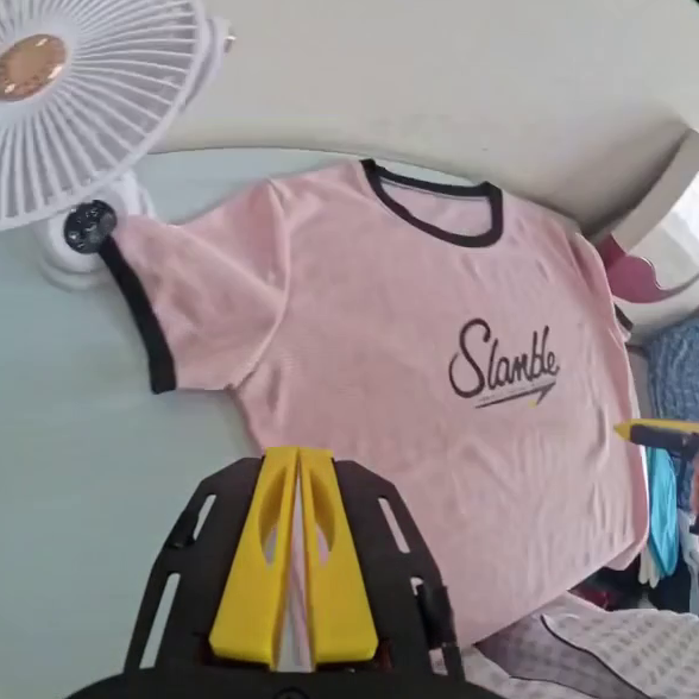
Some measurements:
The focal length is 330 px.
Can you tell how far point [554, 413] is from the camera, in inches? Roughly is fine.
15 in
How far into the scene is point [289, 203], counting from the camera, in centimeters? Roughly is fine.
35 cm
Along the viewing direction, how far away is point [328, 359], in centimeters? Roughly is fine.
30 cm
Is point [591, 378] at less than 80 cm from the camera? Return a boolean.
True
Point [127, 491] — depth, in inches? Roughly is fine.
9 in
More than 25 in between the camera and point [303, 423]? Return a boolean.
False
